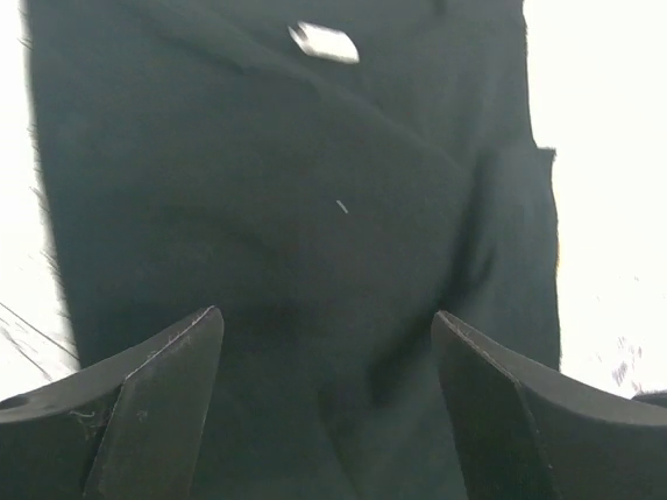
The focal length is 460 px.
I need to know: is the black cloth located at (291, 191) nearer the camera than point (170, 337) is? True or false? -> false
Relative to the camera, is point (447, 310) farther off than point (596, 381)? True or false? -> false
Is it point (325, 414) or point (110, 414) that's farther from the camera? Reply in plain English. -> The farther one is point (325, 414).
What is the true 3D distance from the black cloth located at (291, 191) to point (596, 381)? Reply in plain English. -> It comes to 9.5 inches.
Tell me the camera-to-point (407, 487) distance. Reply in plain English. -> Looks like 8.8 inches.
